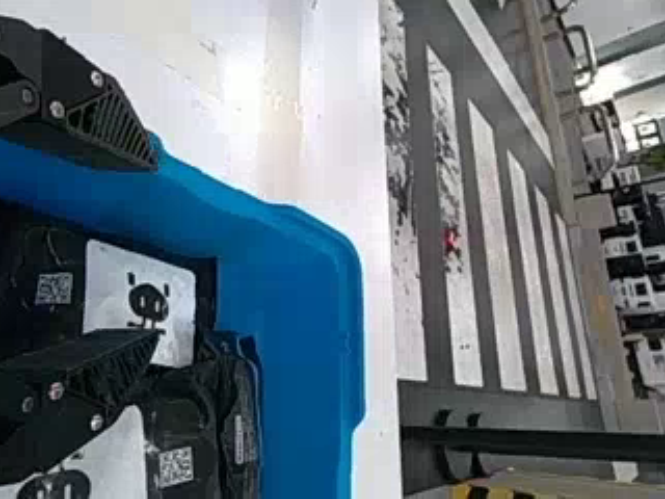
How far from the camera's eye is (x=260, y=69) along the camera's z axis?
0.394m

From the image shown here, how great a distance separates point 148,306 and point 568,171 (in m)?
7.046

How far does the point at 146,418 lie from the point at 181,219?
10.4 cm

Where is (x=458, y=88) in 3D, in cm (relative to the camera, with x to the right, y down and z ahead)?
(97.7, -126.1, 357.3)

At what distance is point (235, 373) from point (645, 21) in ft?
30.007

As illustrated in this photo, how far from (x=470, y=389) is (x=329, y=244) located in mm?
2488

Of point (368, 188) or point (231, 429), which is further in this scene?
point (368, 188)

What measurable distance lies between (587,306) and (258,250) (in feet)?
22.668

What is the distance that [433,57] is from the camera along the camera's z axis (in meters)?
3.253

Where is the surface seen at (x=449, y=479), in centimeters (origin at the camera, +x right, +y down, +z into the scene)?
(53.9, 106.1, 210.9)

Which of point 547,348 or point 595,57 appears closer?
point 547,348

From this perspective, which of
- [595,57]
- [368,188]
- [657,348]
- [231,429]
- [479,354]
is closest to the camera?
[231,429]

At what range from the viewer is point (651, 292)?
22.533ft

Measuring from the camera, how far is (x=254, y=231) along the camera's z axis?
0.265m

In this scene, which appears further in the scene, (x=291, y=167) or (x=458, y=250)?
(x=458, y=250)

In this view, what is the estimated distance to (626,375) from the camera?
21.106 ft

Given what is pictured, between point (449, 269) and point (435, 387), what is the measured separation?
741 mm

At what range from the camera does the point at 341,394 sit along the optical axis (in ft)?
0.919

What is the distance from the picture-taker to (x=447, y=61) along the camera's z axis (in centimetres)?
352.0

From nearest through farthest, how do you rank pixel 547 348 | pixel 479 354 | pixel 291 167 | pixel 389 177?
pixel 291 167
pixel 389 177
pixel 479 354
pixel 547 348

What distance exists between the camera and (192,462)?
0.194 meters

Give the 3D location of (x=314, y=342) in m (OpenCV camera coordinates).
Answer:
(-0.012, 0.060, 0.294)

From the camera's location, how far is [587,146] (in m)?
7.229
